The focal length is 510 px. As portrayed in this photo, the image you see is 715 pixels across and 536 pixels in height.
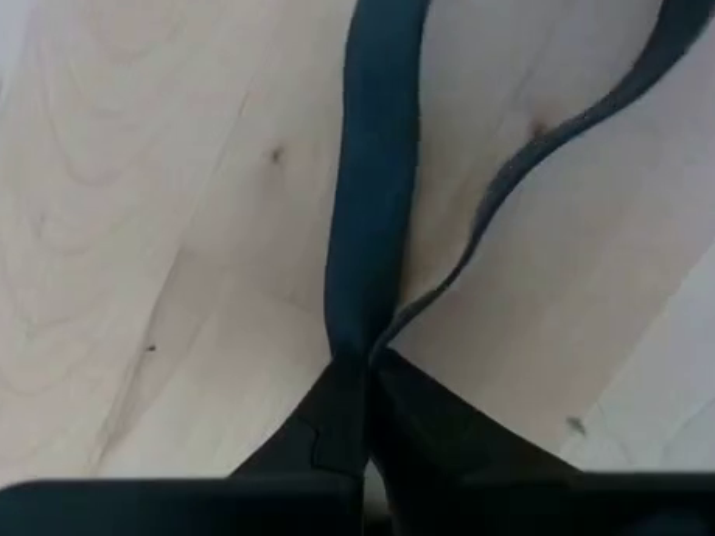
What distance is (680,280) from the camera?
0.347 feet

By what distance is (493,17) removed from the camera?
9.7 cm

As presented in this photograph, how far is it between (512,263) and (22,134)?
0.11m

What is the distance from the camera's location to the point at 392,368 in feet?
0.31

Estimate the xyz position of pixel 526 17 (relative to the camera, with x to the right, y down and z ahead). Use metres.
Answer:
(0.031, -0.046, 0.096)

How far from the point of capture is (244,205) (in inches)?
4.20

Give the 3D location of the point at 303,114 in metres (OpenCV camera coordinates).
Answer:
(-0.011, -0.031, 0.103)

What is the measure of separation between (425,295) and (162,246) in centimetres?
5.8

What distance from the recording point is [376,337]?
0.11 metres

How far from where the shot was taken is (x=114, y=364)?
0.12 m

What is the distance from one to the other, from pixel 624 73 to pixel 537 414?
70 millimetres

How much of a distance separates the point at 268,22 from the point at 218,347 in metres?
0.07

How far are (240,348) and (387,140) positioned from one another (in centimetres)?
5.6

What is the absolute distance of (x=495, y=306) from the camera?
10.8 cm

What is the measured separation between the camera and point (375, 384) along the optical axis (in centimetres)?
9.0

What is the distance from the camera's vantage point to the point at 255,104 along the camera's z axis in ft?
0.34

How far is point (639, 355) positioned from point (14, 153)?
0.467 ft

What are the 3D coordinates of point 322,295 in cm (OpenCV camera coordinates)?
(-0.8, 0.6, 10.9)
